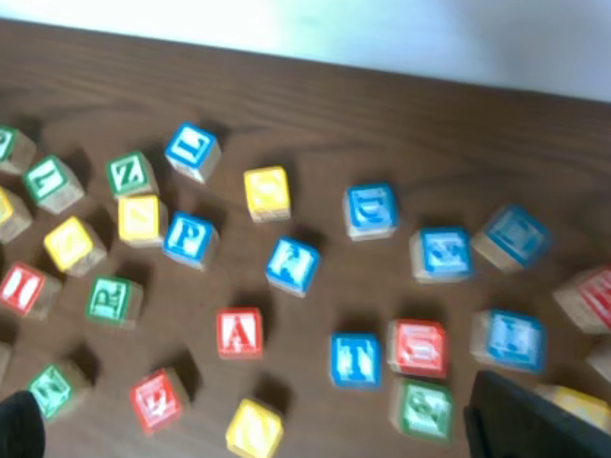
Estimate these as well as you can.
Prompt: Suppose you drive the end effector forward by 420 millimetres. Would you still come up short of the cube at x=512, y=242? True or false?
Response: False.

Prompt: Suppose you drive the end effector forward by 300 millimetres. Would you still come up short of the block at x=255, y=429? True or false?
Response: False.

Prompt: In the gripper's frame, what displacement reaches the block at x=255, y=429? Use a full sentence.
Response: The TCP reaches the block at x=255, y=429 after a tool-frame translation of 0.7 centimetres to the right, 16.7 centimetres down and 16.4 centimetres forward.

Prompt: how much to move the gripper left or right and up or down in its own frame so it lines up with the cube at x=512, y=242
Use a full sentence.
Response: To center the cube at x=512, y=242 on the tool axis, the gripper moves 17.9 centimetres to the right and 5.5 centimetres down.

